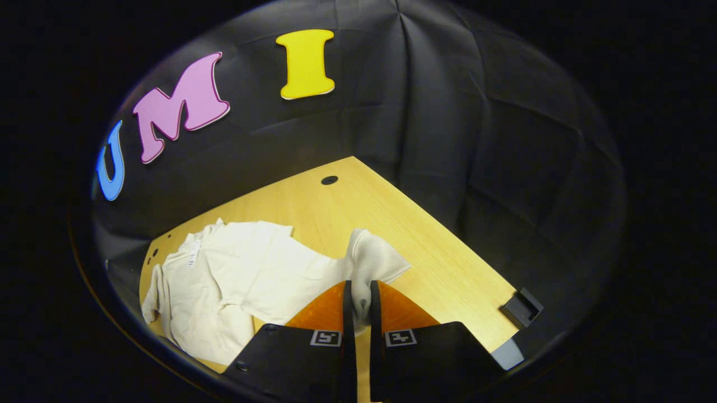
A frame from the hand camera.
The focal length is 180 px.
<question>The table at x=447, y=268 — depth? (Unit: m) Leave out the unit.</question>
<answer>0.241</answer>
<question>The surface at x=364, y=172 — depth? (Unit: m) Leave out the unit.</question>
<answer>0.554</answer>
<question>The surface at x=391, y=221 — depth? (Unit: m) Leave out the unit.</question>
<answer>0.356</answer>
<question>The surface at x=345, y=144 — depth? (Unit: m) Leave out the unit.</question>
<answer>0.618</answer>
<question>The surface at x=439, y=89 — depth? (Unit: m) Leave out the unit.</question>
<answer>0.408</answer>
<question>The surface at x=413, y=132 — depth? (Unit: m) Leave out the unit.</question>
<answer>0.549</answer>
